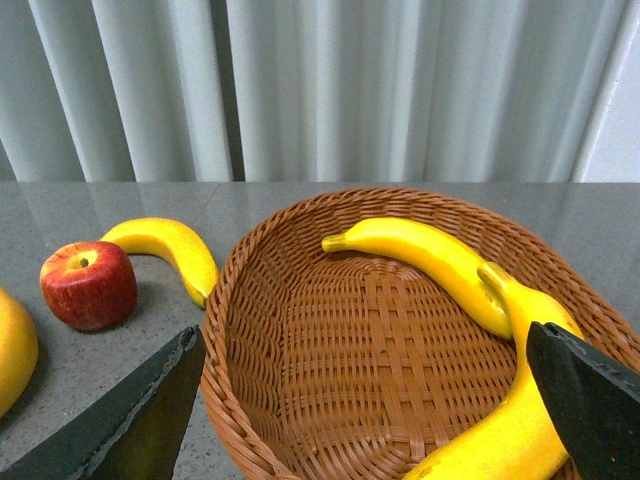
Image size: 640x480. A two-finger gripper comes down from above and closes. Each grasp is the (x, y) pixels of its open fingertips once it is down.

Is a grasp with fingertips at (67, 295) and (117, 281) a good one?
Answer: No

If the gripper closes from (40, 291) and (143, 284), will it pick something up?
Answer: Yes

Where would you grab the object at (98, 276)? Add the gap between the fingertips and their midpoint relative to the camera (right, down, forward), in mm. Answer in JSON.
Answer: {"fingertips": [[30, 306], [147, 272]], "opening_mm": 90, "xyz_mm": [-192, 37, 333]}

